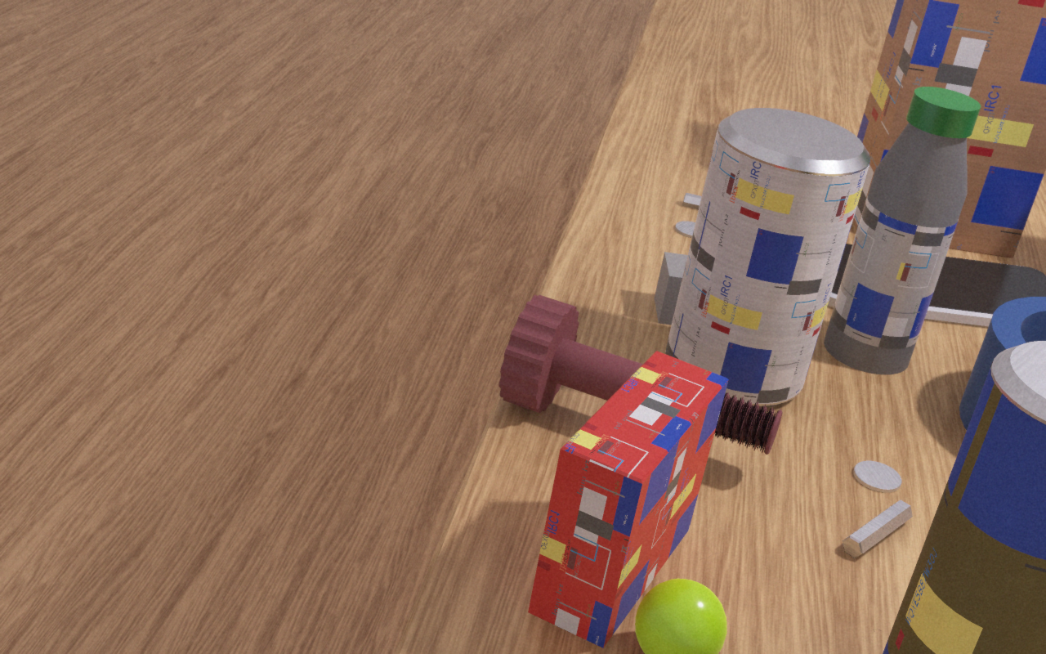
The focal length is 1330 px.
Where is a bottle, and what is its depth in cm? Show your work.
Location: (904, 235)
Edges: (858, 369), (951, 89)
Apparent size = √((951 − 858)² + (369 − 89)²) = 295 px
Real size ≈ 13.9 cm
Depth = focal length × real size ÷ apparent size = 1330 × 13.9 ÷ 295 = 62.7 cm
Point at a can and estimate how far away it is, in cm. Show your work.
Location: (766, 249)
Edges: (693, 233), (835, 276)
Apparent size = √((835 − 693)² + (276 − 233)²) = 148 px
Real size ≈ 6.4 cm
Depth = focal length × real size ÷ apparent size = 1330 × 6.4 ÷ 148 = 57.5 cm
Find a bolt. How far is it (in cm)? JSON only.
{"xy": [596, 372], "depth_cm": 55.4}
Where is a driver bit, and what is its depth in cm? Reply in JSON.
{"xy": [877, 529], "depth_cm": 52.3}
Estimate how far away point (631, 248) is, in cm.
73.3
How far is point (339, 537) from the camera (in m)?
1.476
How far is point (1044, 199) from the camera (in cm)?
89.6
